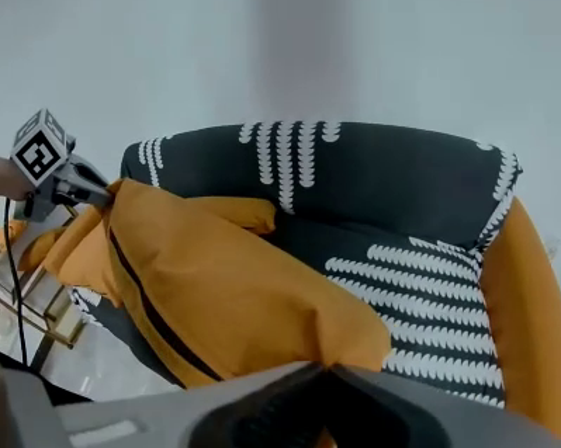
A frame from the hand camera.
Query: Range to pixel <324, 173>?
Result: Around 58.0 centimetres
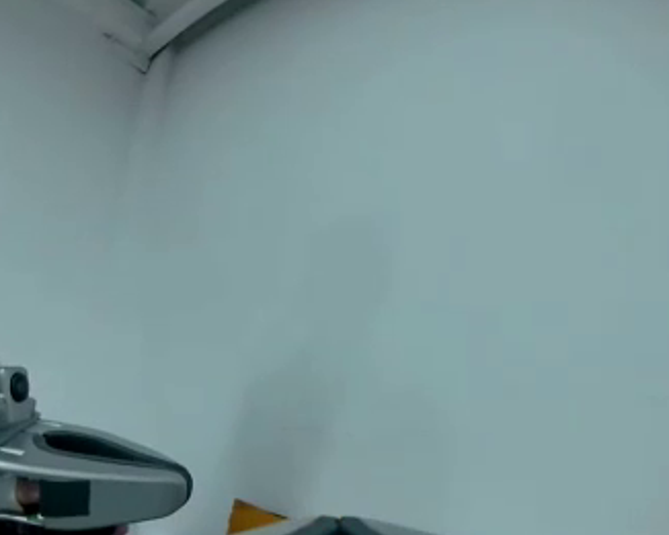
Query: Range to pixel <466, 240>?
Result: Around 68.1 centimetres
